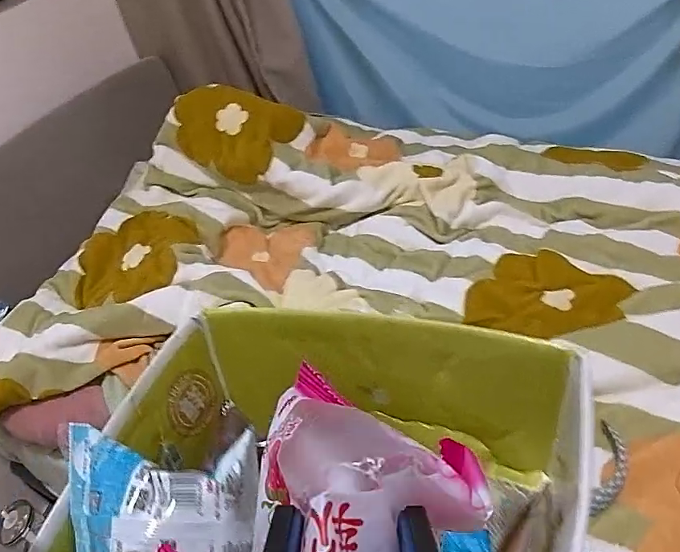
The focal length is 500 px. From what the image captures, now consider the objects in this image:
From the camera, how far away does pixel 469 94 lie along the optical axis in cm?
126.5

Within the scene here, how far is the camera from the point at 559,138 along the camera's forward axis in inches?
47.74

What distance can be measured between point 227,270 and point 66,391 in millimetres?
314

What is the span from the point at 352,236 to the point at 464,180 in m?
0.23

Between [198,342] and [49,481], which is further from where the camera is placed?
[49,481]

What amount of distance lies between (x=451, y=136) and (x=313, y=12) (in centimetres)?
57.9

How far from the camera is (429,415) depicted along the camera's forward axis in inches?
10.70

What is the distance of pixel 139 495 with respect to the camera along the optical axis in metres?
0.20

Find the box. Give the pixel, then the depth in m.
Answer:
[426,365], 0.262 m

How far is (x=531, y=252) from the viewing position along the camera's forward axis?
733 mm

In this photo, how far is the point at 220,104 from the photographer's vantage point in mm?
1000

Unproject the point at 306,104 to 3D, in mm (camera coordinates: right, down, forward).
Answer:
(-93, -496, 1352)

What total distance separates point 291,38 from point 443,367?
123.9 centimetres

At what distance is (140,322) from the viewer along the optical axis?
716 mm

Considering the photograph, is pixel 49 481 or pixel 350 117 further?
pixel 350 117

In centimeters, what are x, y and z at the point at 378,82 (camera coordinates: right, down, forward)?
(10.5, -56.8, 135.5)

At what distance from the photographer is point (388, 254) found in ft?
2.67

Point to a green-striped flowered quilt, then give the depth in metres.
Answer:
(587,236), 0.734 metres

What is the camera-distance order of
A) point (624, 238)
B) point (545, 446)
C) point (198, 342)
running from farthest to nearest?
point (624, 238) → point (198, 342) → point (545, 446)
